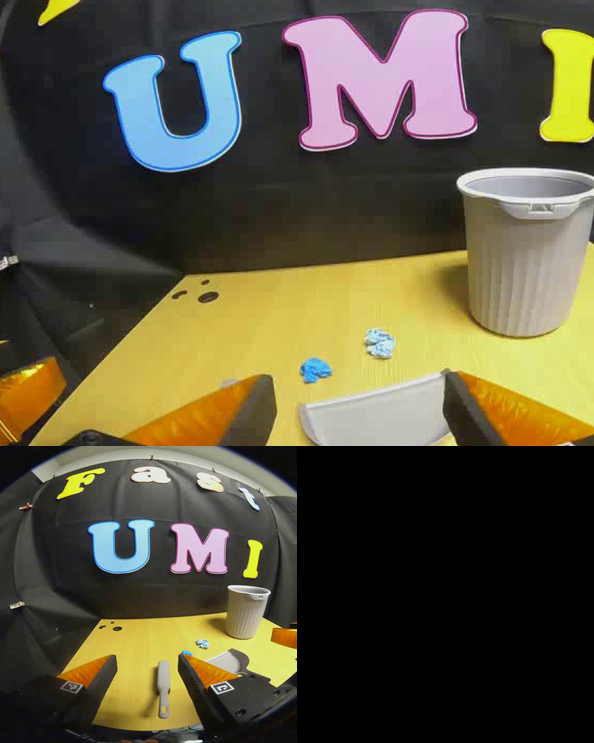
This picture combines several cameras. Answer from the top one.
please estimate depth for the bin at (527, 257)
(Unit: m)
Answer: 0.350
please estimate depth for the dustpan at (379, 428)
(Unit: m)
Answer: 0.319
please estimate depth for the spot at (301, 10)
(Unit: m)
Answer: 0.519
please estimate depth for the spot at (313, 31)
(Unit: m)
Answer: 0.535
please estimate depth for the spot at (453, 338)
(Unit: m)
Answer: 0.459
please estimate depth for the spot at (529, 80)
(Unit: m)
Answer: 0.511
